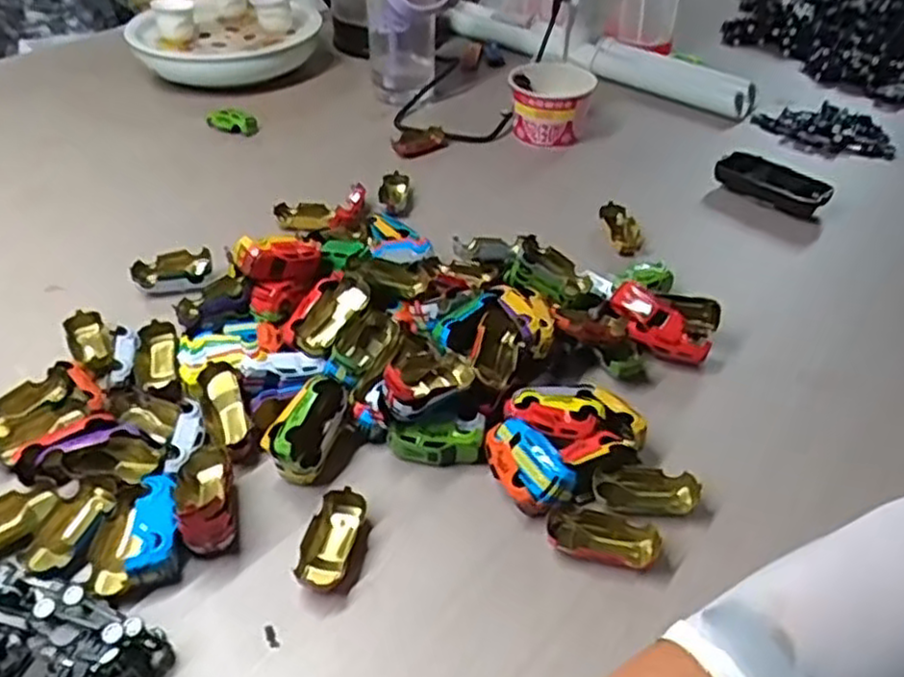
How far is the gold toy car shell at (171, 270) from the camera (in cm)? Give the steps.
Edge pixels: (131, 279), (213, 262)
Physical span ≈ 7.1 cm
Span in the image = sqrt((213 - 131)^2 + (279 - 262)^2) = 84 px
Focal length ≈ 740 px
Distance from the camera = focal length * physical span / span in the image = 740 * 7.1 / 84 = 62.5 cm
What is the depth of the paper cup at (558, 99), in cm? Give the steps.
Edge pixels: (507, 81), (598, 81)
Physical span ≈ 9.9 cm
Span in the image = 598 - 507 = 91 px
Distance from the camera = focal length * physical span / span in the image = 740 * 9.9 / 91 = 80.5 cm
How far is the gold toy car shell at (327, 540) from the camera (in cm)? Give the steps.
Edge pixels: (350, 487), (315, 591)
Physical span ≈ 6.5 cm
Span in the image = sqrt((350 - 315)^2 + (591 - 487)^2) = 110 px
Distance from the camera = focal length * physical span / span in the image = 740 * 6.5 / 110 = 43.7 cm
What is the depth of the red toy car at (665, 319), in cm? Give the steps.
Edge pixels: (611, 295), (706, 358)
Physical span ≈ 8.6 cm
Span in the image = sqrt((706 - 611)^2 + (358 - 295)^2) = 114 px
Distance from the camera = focal length * physical span / span in the image = 740 * 8.6 / 114 = 55.8 cm
